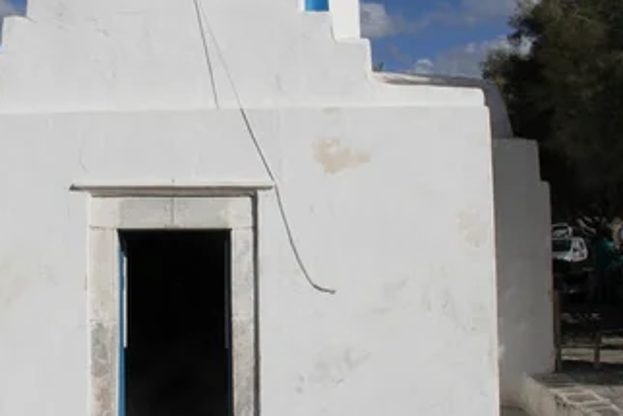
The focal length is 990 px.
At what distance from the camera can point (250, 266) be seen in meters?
7.27

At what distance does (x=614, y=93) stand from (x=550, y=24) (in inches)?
48.2

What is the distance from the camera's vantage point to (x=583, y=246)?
139ft

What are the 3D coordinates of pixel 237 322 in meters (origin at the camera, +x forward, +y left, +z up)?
(7.27, 0.54, -0.83)

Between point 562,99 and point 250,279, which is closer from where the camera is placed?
point 250,279

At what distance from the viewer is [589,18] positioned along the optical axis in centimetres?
1039

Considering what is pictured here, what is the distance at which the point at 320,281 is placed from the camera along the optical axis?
725 cm

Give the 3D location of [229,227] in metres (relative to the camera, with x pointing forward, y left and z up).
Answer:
(7.26, 0.60, -0.14)

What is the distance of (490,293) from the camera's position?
7.36 meters

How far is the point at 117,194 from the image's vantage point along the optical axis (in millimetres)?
7232

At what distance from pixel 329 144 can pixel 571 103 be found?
16.3ft

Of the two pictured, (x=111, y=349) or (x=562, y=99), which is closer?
(x=111, y=349)

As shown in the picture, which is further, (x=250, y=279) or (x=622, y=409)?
(x=622, y=409)

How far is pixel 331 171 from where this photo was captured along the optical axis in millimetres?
7272

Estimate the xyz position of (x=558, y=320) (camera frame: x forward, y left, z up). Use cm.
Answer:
(1105, -262, -119)

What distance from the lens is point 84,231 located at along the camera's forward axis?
7.18 metres

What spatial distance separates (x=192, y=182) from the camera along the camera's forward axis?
720cm

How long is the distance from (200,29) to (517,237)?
4.46 meters

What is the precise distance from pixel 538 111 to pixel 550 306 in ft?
16.6

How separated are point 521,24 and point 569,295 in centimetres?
949

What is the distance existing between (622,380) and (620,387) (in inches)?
22.0

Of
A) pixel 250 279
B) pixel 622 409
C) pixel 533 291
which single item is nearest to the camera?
pixel 250 279

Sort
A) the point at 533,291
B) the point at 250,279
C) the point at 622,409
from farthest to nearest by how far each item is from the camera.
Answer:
the point at 533,291
the point at 622,409
the point at 250,279
